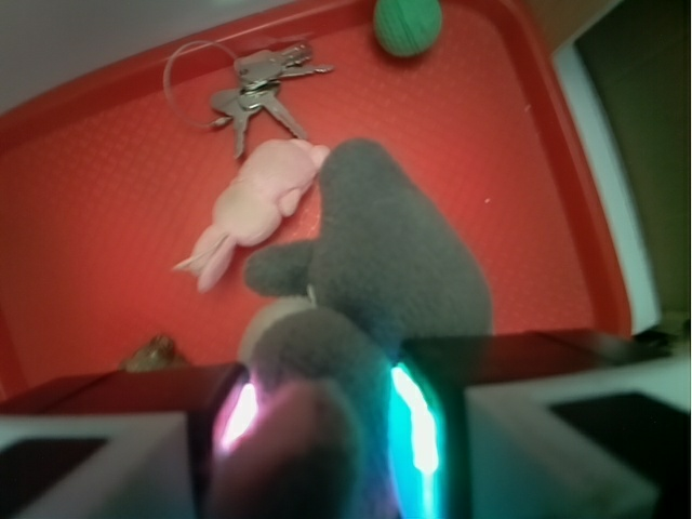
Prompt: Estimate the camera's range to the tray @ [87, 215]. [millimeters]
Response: About 237 millimeters.

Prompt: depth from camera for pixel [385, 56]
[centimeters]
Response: About 24.3 centimeters.

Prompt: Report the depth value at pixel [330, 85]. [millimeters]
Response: Roughly 242 millimeters from the viewpoint.

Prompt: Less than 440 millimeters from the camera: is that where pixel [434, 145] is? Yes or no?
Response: Yes

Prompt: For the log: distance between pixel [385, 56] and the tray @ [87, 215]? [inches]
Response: ~9.2 inches

